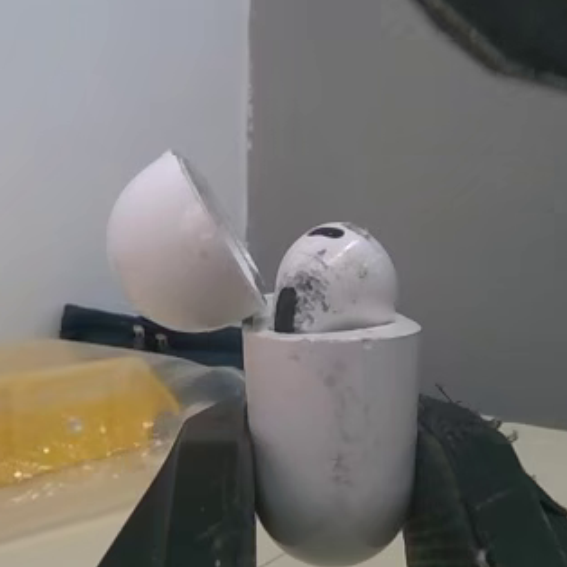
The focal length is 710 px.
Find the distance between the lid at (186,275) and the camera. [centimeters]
7.8 cm
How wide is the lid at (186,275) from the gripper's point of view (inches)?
0.5 in
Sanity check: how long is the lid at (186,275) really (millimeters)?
20 mm
